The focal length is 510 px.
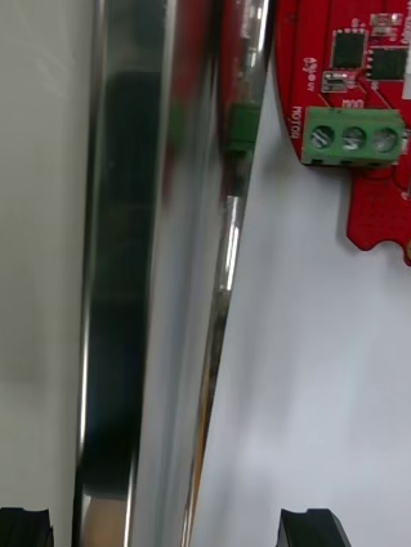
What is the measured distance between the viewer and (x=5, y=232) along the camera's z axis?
0.108m

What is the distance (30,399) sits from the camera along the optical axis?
0.396 feet

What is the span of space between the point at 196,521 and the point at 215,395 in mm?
38

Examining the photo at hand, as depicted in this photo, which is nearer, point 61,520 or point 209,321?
point 209,321

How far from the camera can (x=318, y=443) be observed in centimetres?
12.3

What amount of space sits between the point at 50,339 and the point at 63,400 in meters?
0.016

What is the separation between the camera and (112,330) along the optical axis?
0.079m

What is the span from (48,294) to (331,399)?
6.9 centimetres

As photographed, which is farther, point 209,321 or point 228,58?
point 209,321

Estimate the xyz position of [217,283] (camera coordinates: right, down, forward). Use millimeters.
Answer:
(2, 2, 107)

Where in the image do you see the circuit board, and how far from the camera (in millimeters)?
(384, 59), 93 millimeters

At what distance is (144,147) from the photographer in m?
0.071

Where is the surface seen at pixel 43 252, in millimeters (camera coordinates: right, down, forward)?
(-35, -5, 109)

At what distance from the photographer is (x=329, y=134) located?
87mm

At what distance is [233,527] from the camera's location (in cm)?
13.0

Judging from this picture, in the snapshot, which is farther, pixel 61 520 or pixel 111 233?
pixel 61 520

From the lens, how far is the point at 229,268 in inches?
4.26

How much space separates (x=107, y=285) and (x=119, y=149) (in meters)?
0.020
